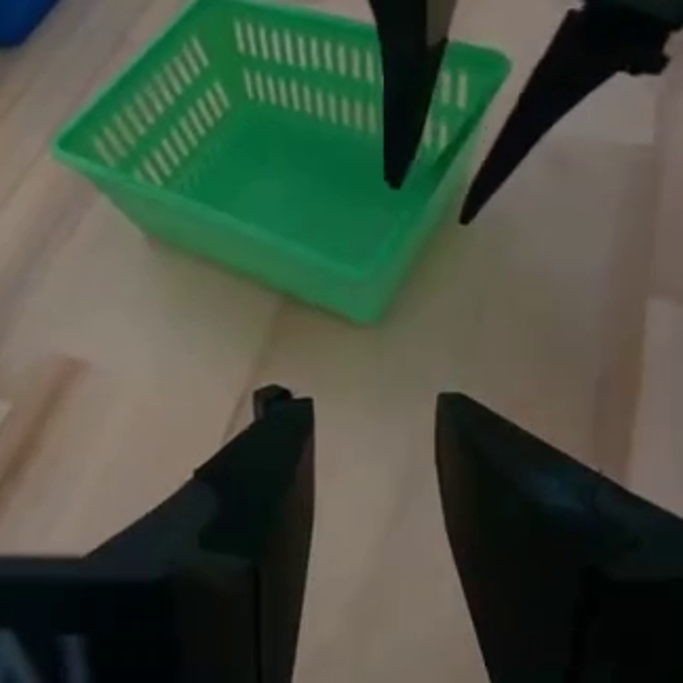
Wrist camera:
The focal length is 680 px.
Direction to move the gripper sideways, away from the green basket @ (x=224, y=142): right.
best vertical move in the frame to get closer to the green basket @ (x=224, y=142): up
